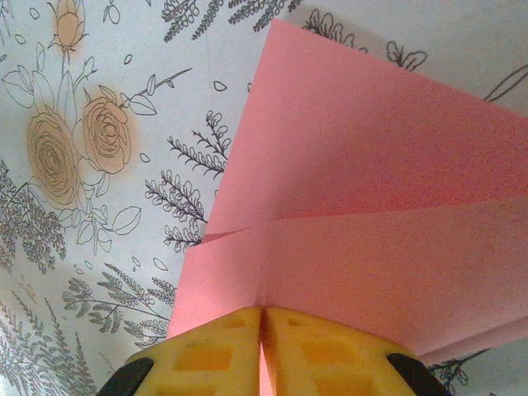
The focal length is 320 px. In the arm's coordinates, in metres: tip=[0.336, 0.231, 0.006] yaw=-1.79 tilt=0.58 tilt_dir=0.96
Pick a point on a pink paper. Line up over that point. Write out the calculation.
Pink paper: pixel (345, 132)
Going straight down, the gripper lands at: (270, 320)
Gap right in the image ≈ 0.021 m
Gap up in the image ≈ 0.054 m
Image right, in the arm's axes = (cos(yaw), sin(yaw)) = (cos(-1.79), sin(-1.79)) = (-0.217, -0.976)
Image up, in the arm's axes = (-sin(yaw), cos(yaw)) = (0.976, -0.217)
Move = gap right × image right + gap up × image up = 0.021 × (-0.217, -0.976) + 0.054 × (0.976, -0.217) = (0.048, -0.032) m
Goal = tip + move = (0.336, 0.231) + (0.048, -0.032) = (0.384, 0.199) m
Length of the move = √(0.048² + (-0.032)²) = 0.058 m
Lined up to begin with (within 0.02 m)? 0.058 ≥ 0.02, so no
